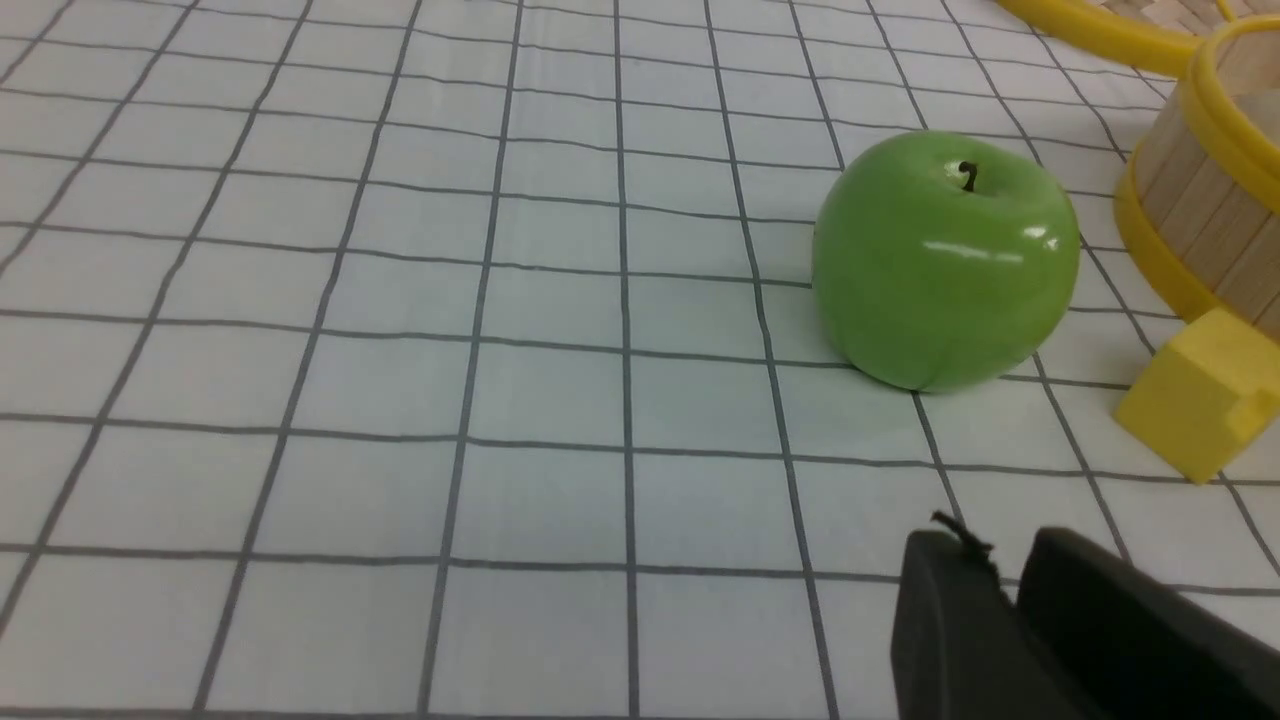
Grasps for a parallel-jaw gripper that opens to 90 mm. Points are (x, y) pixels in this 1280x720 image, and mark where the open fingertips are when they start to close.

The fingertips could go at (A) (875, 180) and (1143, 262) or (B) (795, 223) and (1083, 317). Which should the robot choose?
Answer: B

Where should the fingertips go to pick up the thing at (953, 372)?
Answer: [[800, 211], [1081, 326]]

